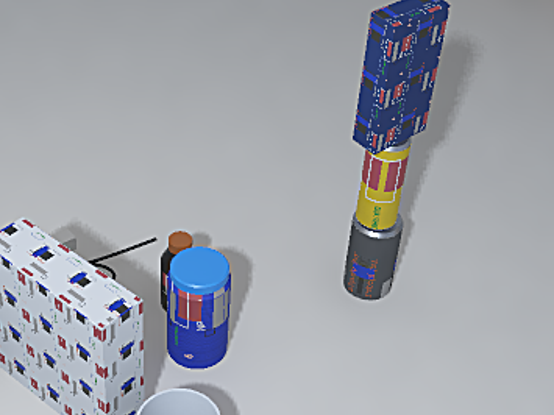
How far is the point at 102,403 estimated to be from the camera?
1.155 meters

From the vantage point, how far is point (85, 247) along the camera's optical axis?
1.461 metres

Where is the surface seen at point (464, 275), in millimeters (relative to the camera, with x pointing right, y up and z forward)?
(261, -95, 1470)

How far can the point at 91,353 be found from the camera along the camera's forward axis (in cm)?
111.4

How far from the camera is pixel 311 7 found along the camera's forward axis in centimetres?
199.8

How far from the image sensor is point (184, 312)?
124.1cm

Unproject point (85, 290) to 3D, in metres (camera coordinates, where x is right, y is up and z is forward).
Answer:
(-0.200, -0.087, 1.111)

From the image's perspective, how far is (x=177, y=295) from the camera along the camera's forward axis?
123.1 centimetres

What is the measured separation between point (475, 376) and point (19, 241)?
585mm

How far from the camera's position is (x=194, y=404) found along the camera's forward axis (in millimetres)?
1173

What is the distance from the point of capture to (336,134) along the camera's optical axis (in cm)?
169.8
